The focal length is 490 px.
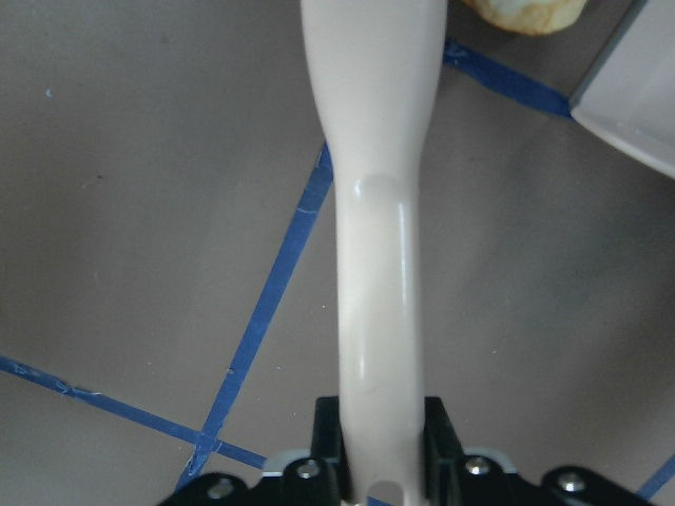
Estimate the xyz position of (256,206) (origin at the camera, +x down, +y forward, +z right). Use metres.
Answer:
(-0.022, 0.224, -0.038)

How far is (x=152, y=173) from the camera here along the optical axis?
22.2cm

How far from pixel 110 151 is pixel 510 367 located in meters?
0.217

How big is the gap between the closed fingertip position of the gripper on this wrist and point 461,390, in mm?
108

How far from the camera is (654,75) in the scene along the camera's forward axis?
190mm

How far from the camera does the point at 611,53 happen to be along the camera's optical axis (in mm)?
188

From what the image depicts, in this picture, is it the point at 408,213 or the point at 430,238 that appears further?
the point at 430,238

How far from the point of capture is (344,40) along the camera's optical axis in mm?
123

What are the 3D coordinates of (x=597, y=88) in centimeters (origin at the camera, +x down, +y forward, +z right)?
(-6.6, 19.3, 10.2)

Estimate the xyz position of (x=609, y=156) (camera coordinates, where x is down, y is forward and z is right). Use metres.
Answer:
(-0.041, 0.204, 0.112)

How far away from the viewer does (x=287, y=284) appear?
0.239m

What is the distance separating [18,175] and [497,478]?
0.236 m

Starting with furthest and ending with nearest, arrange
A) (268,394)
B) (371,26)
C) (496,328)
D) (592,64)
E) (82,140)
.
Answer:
(268,394) → (496,328) → (82,140) → (592,64) → (371,26)

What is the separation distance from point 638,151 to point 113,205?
221mm

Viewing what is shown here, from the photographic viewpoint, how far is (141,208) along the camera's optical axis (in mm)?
229

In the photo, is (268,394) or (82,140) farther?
(268,394)

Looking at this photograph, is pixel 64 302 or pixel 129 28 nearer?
pixel 129 28

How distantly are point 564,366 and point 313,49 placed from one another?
0.200 meters

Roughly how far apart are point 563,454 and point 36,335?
0.960 feet

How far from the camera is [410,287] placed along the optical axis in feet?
0.433

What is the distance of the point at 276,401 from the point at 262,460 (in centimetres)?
4.5

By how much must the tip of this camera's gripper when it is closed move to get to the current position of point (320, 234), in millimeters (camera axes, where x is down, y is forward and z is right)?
(-67, 67, -22)

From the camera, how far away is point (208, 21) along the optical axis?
0.195 meters

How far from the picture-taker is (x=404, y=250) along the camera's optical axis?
0.430 feet

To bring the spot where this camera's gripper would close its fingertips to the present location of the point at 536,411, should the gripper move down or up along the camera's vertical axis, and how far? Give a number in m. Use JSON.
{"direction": "down", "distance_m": 0.025}

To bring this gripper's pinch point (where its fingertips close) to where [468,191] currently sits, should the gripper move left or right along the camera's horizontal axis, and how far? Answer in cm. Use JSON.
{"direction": "right", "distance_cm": 4.4}

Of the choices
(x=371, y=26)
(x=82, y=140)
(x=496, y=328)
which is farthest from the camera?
(x=496, y=328)
